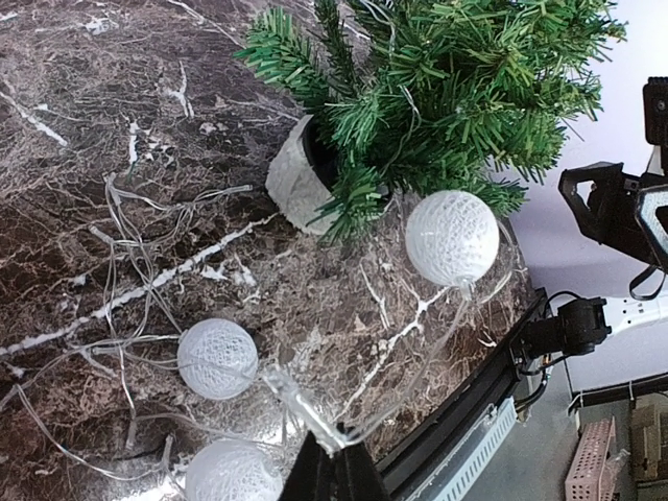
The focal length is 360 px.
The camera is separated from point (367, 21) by 18cm.
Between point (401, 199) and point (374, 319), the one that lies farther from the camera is point (401, 199).
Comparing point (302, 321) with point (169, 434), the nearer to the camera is point (169, 434).
